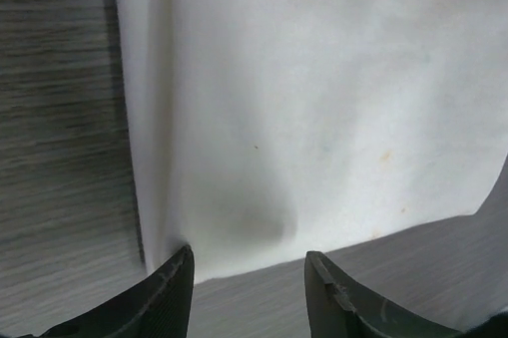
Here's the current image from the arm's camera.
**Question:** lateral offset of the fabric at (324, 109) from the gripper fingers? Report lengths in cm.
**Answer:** 2.7 to the right

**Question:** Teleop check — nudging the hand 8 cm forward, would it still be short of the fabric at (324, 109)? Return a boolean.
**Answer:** False

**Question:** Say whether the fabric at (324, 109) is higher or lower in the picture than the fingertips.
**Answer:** Higher

